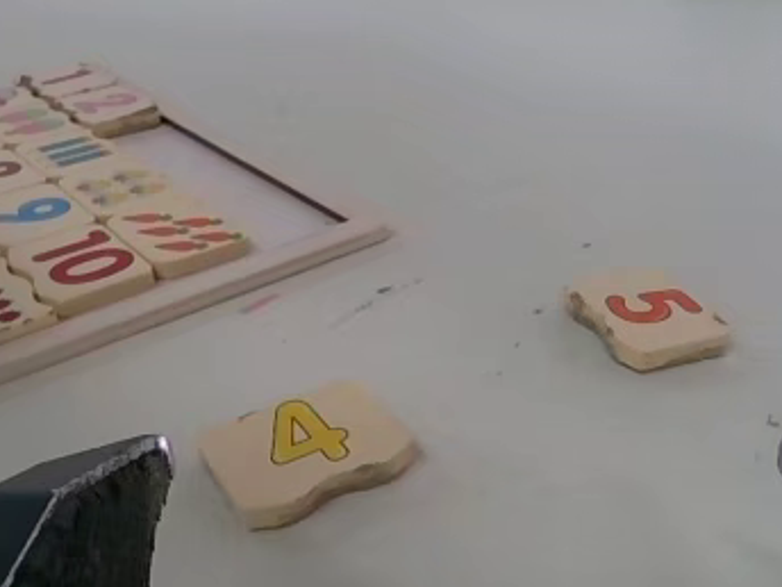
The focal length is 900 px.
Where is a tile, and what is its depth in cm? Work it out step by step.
Pixel: (328, 444)
Endpoints: (222, 487), (395, 418)
Size in pixels = sqrt((395 - 222)^2 + (487 - 418)^2) = 186 px
True size ≈ 3.6 cm
Depth = focal length * true size / size in pixels = 900 * 3.6 / 186 = 17.4 cm
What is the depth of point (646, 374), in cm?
19.7
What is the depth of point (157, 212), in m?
0.252
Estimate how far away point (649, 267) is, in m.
0.236
